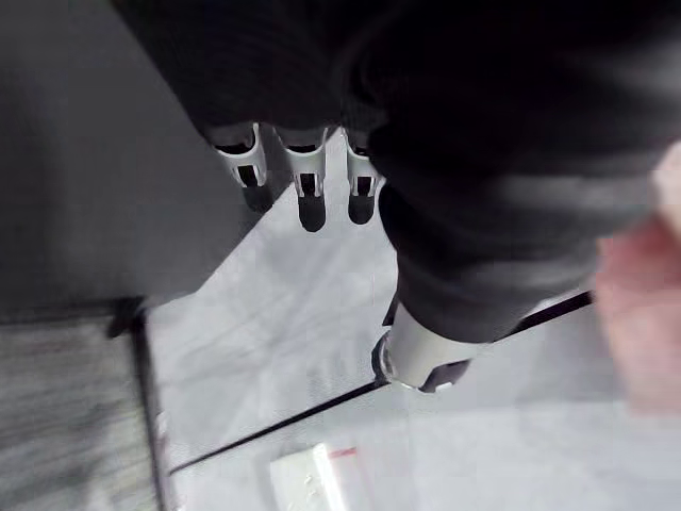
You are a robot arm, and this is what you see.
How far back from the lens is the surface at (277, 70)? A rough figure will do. 69 millimeters
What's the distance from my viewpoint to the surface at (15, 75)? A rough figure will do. 182 millimeters
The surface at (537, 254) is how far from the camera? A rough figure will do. 63 millimeters
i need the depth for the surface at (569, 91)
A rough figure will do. 44 millimeters
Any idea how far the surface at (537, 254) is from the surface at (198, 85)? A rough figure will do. 83 millimeters
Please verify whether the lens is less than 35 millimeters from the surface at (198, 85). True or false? false
